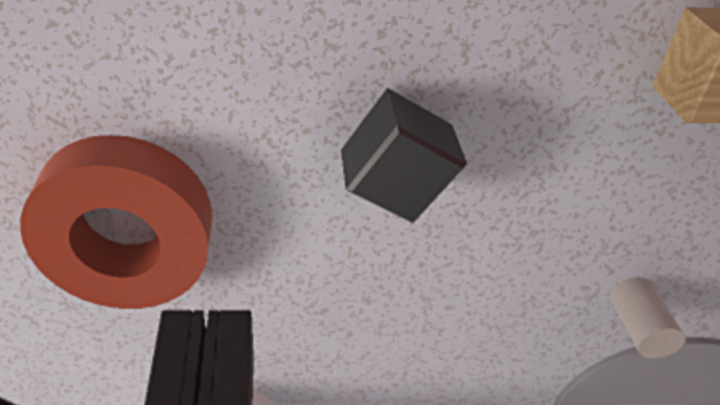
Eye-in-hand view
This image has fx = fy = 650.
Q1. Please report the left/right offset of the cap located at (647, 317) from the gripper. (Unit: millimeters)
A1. 155 mm right

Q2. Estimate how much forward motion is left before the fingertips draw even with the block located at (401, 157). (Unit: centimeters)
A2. approx. 6.6 cm

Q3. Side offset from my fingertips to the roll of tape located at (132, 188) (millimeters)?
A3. 31 mm left

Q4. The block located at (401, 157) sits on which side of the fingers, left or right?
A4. right

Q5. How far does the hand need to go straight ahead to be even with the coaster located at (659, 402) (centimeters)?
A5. approx. 8.8 cm

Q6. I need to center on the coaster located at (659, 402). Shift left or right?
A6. right

